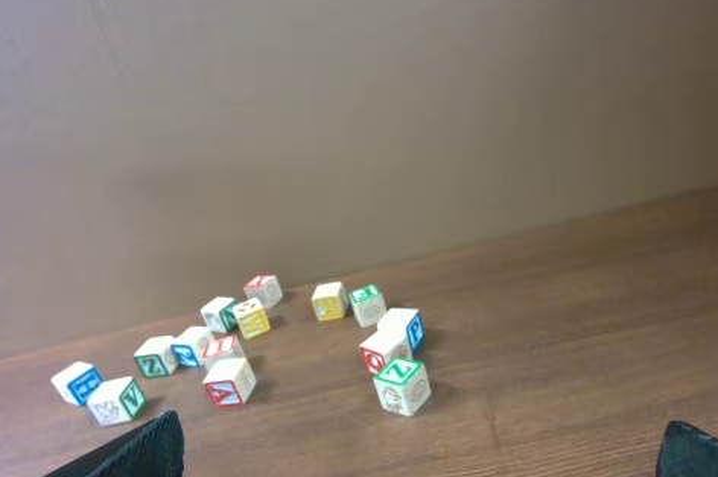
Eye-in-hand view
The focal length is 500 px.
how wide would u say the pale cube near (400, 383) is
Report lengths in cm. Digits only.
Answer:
4.7
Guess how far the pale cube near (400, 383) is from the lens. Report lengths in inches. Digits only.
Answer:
14.6
